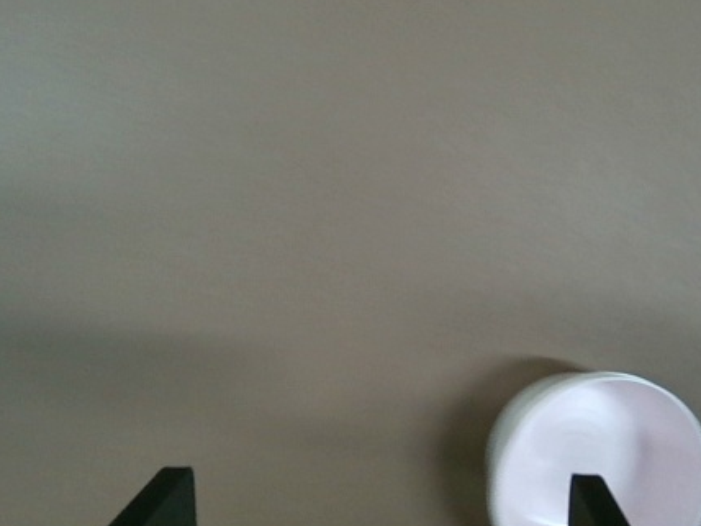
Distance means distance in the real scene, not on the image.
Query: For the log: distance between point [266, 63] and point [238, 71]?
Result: approximately 1.5 cm
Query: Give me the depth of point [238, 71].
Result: approximately 33.7 cm
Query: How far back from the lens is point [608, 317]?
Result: approximately 35.5 cm
